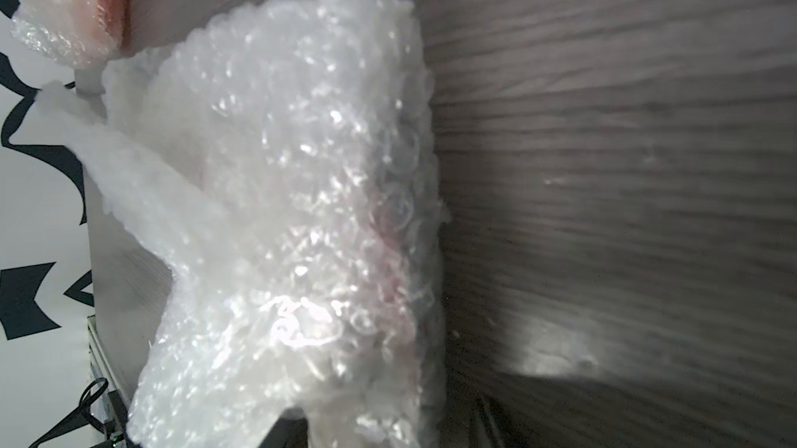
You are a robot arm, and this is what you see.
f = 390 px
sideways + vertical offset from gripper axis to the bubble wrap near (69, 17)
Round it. 10 in left and 3 in up to line up with the bubble wrap near (69, 17).
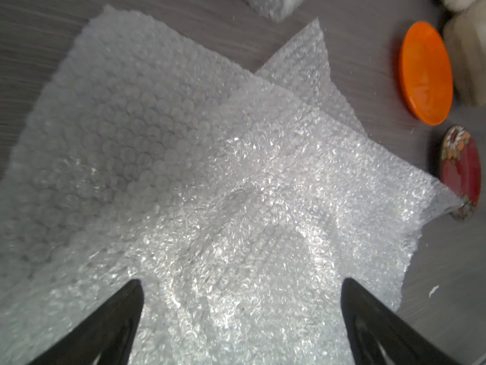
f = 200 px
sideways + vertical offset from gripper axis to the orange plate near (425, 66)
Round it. 12 in right and 4 in up to line up with the orange plate near (425, 66).
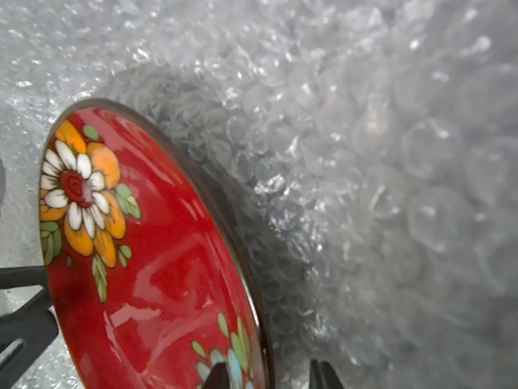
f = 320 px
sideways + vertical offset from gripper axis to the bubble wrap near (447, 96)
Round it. 1 in right and 3 in up to line up with the bubble wrap near (447, 96).
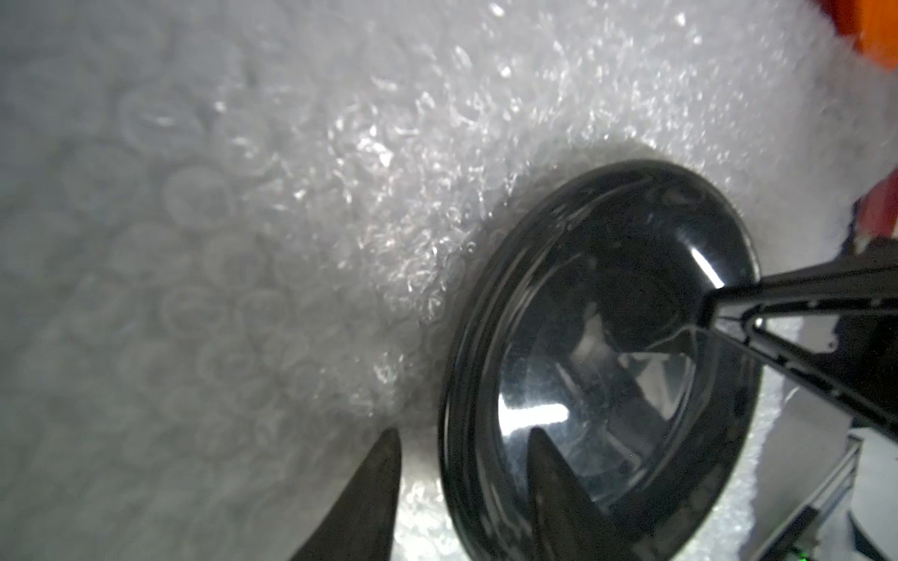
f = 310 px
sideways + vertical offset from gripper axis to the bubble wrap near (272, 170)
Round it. 2 in left and 3 in up to line up with the bubble wrap near (272, 170).
